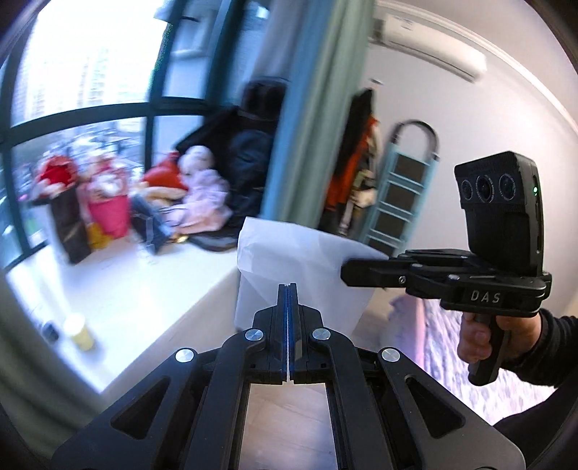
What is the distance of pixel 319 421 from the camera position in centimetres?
79.1

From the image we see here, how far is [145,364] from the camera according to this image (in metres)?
0.433

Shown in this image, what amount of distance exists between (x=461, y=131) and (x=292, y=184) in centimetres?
162.7

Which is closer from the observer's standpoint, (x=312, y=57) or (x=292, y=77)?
(x=312, y=57)

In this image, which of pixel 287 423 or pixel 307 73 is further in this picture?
pixel 287 423

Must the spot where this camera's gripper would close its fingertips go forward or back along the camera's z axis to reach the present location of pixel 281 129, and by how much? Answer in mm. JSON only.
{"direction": "forward", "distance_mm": 561}

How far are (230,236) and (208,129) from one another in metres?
0.601

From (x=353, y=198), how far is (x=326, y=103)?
100.2 cm

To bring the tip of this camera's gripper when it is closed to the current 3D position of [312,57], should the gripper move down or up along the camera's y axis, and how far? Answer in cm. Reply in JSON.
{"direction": "up", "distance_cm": 59.8}

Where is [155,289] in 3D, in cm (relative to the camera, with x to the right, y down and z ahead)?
(-43.1, 17.8, 62.3)

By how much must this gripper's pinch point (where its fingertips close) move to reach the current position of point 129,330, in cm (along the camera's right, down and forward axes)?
(-43.6, 23.0, 33.2)

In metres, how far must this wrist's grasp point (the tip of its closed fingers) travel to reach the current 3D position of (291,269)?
0.015

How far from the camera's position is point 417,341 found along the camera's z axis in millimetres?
774

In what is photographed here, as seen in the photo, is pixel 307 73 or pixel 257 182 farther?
pixel 257 182

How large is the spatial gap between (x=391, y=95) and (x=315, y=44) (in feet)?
3.984

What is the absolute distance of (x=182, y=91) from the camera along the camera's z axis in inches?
41.75

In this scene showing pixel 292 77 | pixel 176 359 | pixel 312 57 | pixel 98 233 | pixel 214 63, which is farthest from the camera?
pixel 214 63

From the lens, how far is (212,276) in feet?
2.472

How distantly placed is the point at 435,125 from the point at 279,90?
1.290 meters

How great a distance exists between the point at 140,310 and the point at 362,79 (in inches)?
77.38

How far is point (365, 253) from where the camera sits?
13.4 centimetres

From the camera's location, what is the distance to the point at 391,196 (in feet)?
5.320

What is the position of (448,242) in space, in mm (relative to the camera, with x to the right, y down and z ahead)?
(1458, 68, 1623)

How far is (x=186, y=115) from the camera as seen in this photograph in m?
1.161

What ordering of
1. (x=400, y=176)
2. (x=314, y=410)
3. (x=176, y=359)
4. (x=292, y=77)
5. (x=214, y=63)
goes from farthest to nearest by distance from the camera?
(x=400, y=176), (x=214, y=63), (x=314, y=410), (x=292, y=77), (x=176, y=359)

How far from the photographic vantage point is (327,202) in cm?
148.9

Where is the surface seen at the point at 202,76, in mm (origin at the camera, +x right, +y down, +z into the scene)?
(-556, -1049, 1119)
